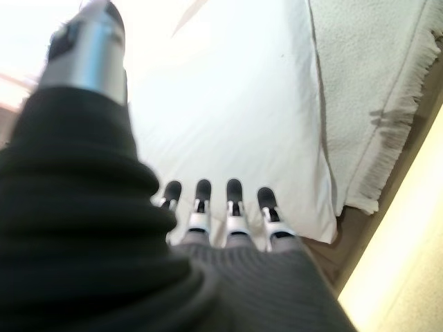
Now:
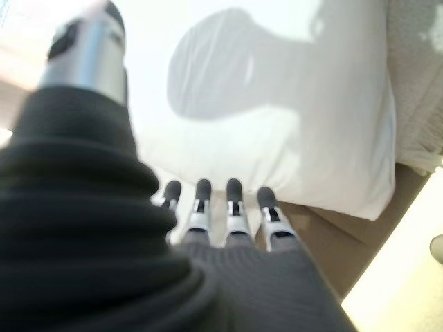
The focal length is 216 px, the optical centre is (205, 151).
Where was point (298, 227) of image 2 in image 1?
hidden
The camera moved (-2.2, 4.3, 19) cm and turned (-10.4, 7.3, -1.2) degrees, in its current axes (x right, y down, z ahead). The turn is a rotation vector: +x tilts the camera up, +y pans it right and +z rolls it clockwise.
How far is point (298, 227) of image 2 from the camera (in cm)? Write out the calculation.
Same point in image 1: hidden, so can't triangulate
Depth by eye ≈ 36.5 cm
